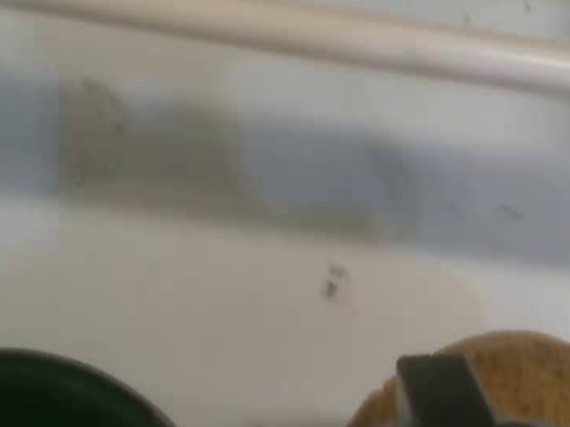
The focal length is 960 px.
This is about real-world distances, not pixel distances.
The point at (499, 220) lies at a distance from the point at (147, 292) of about 15.7 cm.
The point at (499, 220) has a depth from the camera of 42.3 cm.
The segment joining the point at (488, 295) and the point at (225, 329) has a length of 11.2 cm.
